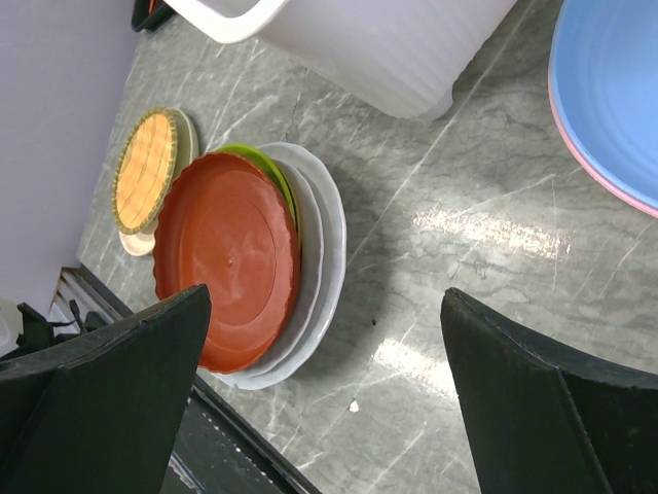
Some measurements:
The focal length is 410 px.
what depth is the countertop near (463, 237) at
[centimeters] Approx. 27.0 cm.
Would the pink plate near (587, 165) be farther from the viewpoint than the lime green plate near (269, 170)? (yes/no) No.
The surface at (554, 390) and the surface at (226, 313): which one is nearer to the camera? The surface at (554, 390).
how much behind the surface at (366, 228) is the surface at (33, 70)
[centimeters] Approx. 34.1 cm.
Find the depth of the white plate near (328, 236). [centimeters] Approx. 28.8 cm.
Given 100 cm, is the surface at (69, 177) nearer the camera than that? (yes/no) Yes.
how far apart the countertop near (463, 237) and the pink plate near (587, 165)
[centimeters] Approx. 8.7 cm.
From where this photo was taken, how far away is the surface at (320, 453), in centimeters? Approx. 31.4 cm.
